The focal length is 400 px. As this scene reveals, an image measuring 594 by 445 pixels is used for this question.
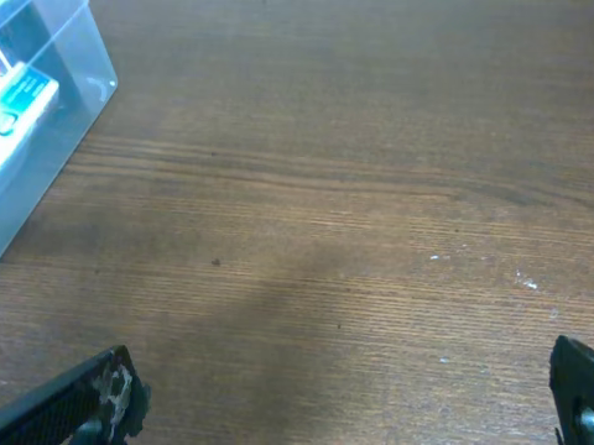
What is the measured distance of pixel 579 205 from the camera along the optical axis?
25.1 cm

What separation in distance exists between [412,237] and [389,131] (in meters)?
0.09

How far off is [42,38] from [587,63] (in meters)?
0.42

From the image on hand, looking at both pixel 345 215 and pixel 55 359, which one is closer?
pixel 55 359

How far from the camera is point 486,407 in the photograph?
187 millimetres

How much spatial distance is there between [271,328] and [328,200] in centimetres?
9.1

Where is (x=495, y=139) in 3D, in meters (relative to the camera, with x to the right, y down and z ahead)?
(0.149, -0.063, 0.289)

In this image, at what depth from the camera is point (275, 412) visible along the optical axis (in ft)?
0.62

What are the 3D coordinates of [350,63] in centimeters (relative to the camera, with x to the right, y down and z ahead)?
(4.8, -13.9, 34.6)

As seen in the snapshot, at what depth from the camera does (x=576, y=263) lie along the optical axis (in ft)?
0.75

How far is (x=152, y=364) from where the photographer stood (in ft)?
0.68

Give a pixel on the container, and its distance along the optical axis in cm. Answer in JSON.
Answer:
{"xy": [72, 85], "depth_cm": 27.9}

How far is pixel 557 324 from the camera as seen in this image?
0.21 m

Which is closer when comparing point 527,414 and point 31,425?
point 31,425

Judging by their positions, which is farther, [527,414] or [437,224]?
[437,224]

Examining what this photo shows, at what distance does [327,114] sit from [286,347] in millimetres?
181

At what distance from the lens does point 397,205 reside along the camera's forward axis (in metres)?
0.26

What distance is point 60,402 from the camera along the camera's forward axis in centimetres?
7.1
